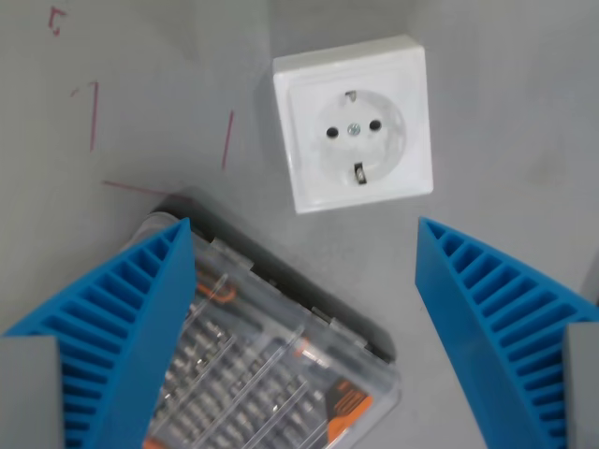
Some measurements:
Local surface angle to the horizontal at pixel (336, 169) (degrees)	60°
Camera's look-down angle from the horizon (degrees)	68°
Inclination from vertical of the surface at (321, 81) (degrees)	87°
